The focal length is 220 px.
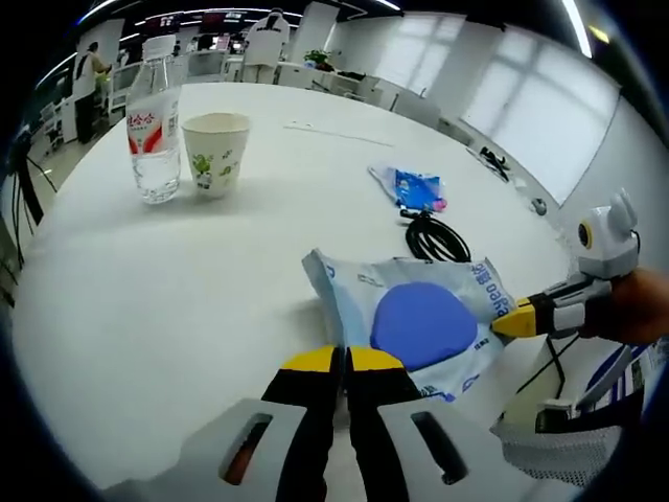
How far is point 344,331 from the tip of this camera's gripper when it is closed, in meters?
0.006

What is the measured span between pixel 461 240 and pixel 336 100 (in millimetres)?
756

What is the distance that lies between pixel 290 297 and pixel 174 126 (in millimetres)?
195

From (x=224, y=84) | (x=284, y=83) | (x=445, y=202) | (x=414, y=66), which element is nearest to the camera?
(x=445, y=202)

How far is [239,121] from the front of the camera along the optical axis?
18.7cm

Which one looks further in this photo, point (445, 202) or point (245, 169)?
point (445, 202)

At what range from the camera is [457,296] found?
0.20 m

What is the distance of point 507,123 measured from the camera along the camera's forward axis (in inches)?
65.14

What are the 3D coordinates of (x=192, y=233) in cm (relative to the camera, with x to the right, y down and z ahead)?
(-14.0, -1.6, 17.4)

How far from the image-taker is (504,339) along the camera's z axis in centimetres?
17.0

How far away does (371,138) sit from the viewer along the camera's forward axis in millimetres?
511

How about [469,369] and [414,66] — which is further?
[414,66]

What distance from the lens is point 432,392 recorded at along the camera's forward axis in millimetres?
130

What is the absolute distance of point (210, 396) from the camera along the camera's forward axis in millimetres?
101

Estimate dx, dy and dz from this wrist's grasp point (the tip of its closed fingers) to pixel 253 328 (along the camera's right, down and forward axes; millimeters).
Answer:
(-62, 5, 20)

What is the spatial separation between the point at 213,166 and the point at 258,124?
0.871 ft

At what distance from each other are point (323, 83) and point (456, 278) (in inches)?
140.21

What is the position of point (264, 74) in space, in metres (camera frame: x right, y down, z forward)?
(-0.886, -2.007, 1.822)

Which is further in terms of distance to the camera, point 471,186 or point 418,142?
point 418,142

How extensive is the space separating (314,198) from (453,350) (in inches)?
8.74

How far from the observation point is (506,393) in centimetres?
16.4

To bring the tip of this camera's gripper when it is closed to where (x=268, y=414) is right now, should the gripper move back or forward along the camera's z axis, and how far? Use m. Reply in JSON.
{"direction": "back", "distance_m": 0.070}

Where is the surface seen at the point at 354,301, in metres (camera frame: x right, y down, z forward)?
(0.008, 0.034, 0.148)

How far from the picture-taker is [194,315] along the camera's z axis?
0.13 metres

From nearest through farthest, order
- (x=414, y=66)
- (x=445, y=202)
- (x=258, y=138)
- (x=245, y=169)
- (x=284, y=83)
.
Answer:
1. (x=245, y=169)
2. (x=258, y=138)
3. (x=445, y=202)
4. (x=284, y=83)
5. (x=414, y=66)

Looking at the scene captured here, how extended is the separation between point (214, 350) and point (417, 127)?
46.62 inches

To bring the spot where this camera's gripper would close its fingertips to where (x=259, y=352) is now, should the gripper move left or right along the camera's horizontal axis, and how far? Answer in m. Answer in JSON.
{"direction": "left", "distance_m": 0.055}
